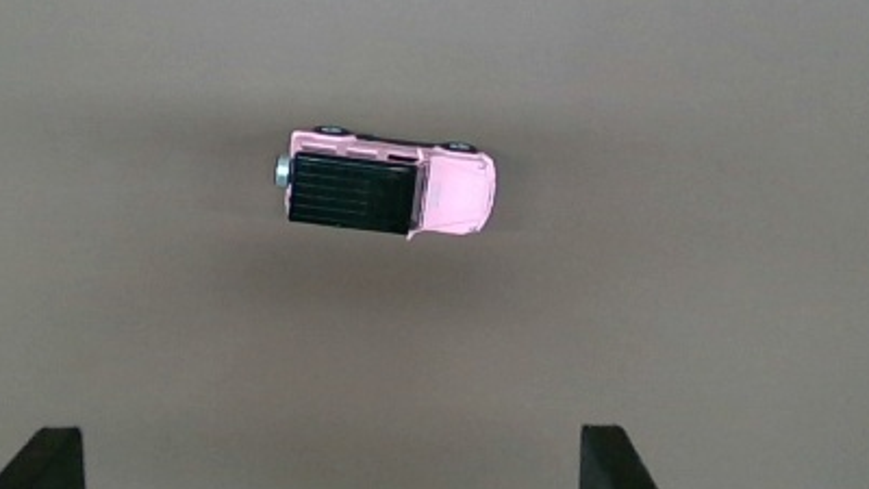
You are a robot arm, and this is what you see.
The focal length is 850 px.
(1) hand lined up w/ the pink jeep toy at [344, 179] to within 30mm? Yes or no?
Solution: Yes.
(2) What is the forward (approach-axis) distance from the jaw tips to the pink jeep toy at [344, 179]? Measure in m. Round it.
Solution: 0.32m.
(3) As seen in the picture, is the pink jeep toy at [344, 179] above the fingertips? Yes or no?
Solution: Yes.
